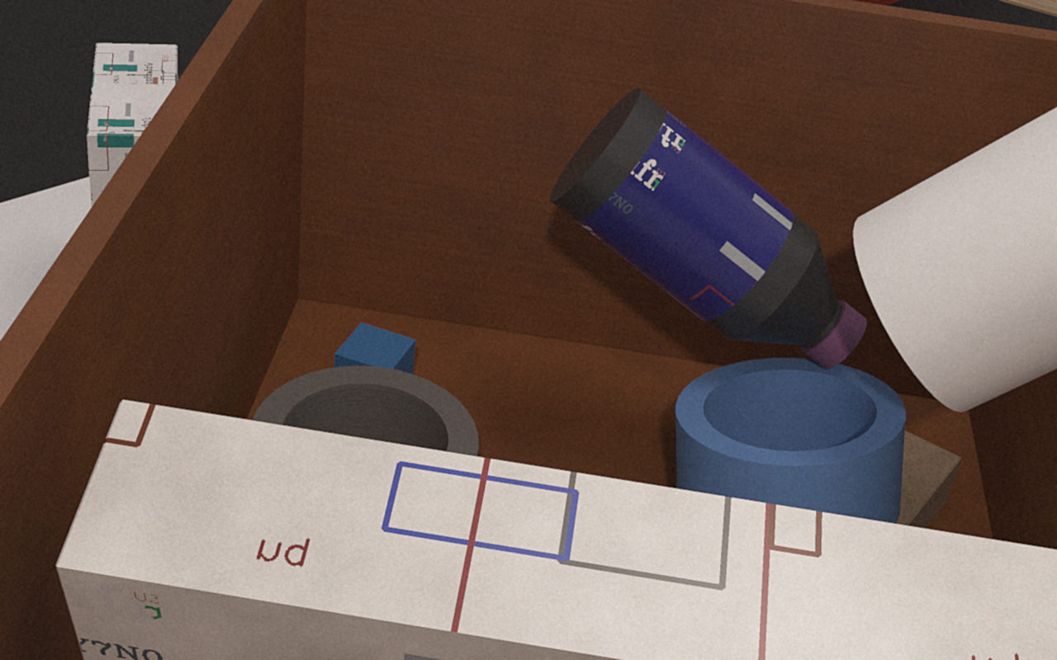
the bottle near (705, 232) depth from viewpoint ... 0.668m
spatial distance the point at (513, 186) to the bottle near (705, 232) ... 0.168m
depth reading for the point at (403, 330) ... 0.854m
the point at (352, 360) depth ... 0.777m
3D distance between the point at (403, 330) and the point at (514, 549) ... 0.425m
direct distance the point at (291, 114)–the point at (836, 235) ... 0.286m
